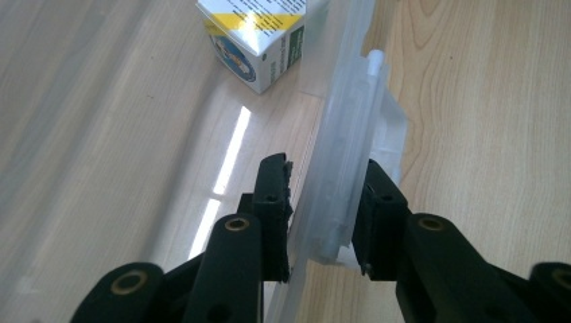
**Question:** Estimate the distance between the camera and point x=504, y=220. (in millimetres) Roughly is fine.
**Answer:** 176

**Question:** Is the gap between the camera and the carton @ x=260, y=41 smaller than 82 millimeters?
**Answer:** No

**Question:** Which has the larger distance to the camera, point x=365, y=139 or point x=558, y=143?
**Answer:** point x=558, y=143

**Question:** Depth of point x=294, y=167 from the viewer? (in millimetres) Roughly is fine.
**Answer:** 182

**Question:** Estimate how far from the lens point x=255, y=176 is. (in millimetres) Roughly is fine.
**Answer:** 179

